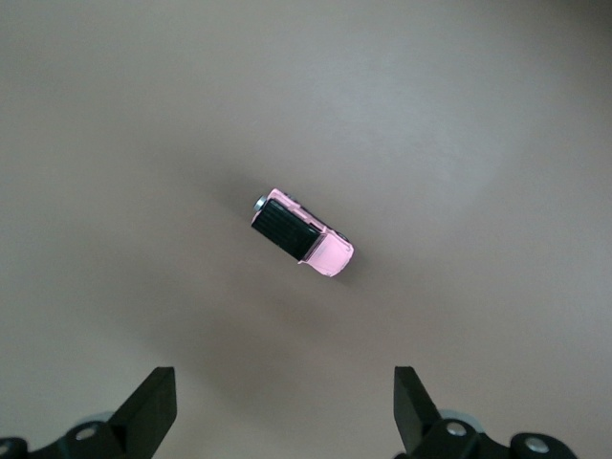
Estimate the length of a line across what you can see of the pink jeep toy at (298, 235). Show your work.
Real size ≈ 5.3 cm
Opposite edges: (287, 251), (313, 216)
Size in the image = √((313 - 287)² + (251 - 216)²) = 44 px
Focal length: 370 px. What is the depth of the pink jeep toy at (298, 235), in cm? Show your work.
Depth = focal length × real size / size in the image = 370 × 5.3 / 44 = 44.6 cm
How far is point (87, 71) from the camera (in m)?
0.45
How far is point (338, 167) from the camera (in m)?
0.45
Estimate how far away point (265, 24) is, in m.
0.42
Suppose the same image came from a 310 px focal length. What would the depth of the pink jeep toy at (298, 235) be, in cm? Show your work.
Depth = focal length × real size / size in the image = 310 × 5.3 / 44 = 37.3 cm
